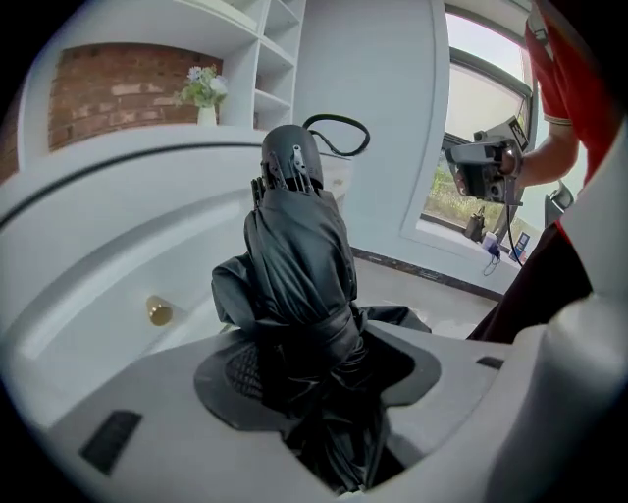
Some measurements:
Tell me the distance between the camera and the folded umbrella at <293, 256>.
1. 0.124 metres 2. 0.077 metres 3. 0.047 metres
-> 2. 0.077 metres
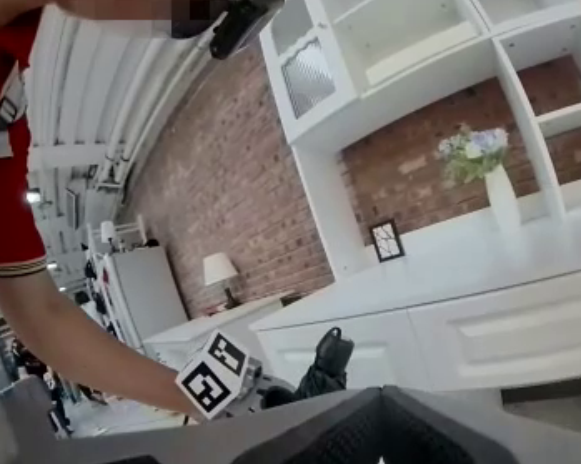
Tell me the distance between the camera and the point at <280, 246>.
1. 1.505 metres 2. 2.171 metres 3. 3.133 metres 4. 4.521 metres
-> 1. 1.505 metres
